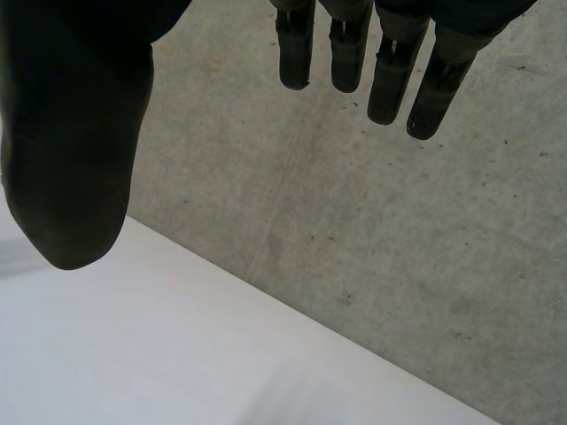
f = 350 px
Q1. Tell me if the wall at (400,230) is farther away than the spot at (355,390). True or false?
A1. True.

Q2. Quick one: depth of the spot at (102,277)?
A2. ~55.7cm.

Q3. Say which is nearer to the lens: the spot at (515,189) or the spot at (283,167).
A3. The spot at (515,189).

